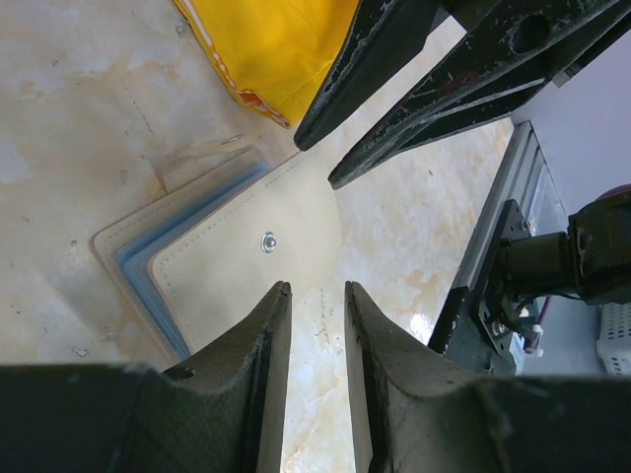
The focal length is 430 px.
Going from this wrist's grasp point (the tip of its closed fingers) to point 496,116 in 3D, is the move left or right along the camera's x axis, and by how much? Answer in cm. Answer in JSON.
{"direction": "right", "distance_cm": 6.8}

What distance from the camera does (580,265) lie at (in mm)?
381

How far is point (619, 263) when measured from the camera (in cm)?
34.2

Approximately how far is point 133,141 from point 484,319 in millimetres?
333

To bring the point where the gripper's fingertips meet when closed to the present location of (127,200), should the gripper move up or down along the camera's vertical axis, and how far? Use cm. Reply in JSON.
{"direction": "up", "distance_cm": 3.4}

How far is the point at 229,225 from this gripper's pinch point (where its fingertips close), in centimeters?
4.3

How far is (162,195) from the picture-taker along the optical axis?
190 mm

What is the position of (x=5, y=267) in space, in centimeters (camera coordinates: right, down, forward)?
(-10.4, 1.0, 14.2)

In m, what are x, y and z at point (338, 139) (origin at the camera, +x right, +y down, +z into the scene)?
(0.016, -0.067, 0.293)

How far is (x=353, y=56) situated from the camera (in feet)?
0.43

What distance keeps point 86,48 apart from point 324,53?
0.441 feet

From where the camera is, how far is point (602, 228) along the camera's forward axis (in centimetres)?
36.4

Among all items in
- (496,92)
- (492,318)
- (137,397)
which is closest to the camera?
(137,397)

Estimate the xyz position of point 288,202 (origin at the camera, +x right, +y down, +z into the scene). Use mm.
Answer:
(-12, -15, 190)

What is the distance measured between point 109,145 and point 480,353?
0.35 metres

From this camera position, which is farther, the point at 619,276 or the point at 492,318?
the point at 492,318

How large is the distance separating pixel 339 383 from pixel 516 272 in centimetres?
26.0

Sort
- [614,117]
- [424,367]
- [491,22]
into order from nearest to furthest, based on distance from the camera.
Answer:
[424,367]
[491,22]
[614,117]

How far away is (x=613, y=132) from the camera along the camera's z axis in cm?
61.1

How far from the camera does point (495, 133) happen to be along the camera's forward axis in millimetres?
538

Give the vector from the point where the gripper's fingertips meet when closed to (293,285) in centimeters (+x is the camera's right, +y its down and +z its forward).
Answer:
(-1.1, 0.4, 5.4)

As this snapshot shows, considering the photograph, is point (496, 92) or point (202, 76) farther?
point (202, 76)

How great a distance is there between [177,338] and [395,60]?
0.13 meters

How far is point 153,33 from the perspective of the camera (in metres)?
0.20

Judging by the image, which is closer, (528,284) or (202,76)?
(202,76)

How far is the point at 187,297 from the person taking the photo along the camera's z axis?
0.15 m

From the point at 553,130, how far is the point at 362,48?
0.64m
